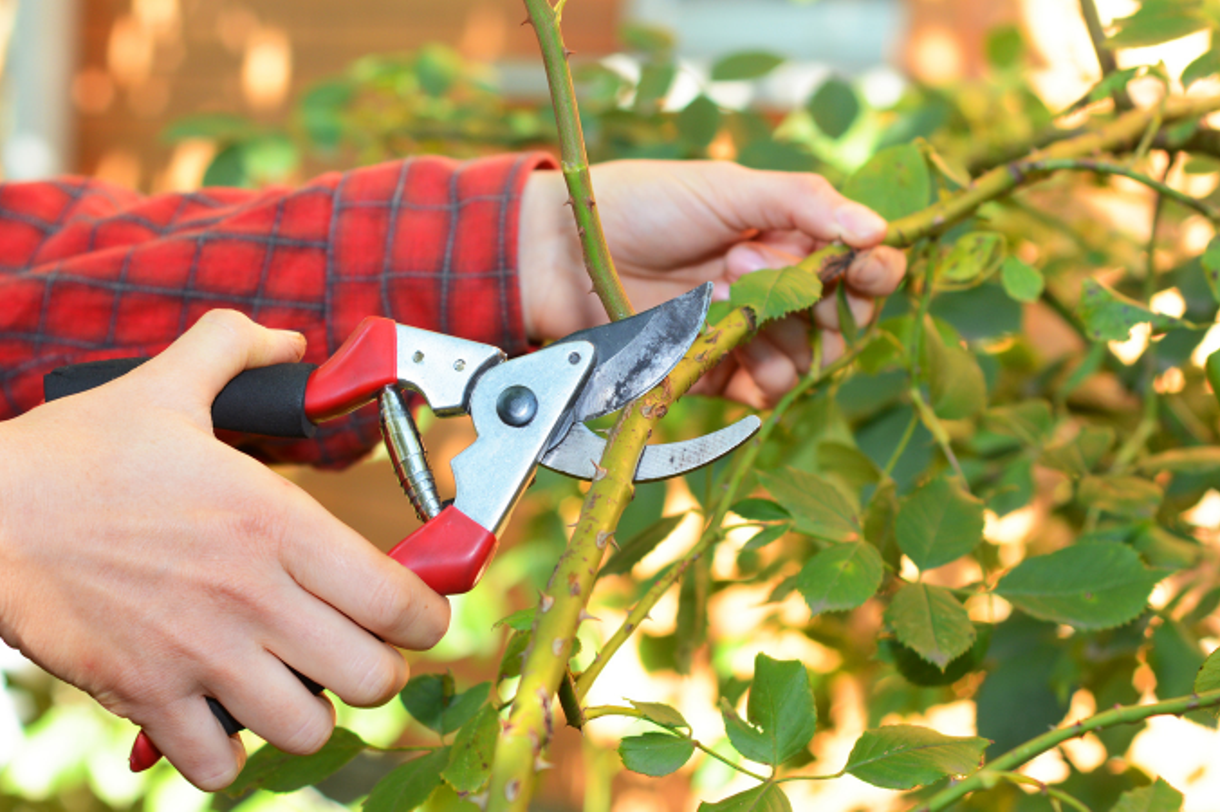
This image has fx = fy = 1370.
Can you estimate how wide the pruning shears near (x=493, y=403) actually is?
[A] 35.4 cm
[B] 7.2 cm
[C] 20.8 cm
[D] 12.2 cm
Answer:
B
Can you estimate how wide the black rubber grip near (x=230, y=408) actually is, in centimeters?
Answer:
1.7 cm
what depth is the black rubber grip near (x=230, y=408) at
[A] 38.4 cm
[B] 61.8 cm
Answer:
A
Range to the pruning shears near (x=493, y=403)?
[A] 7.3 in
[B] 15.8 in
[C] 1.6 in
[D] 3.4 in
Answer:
B
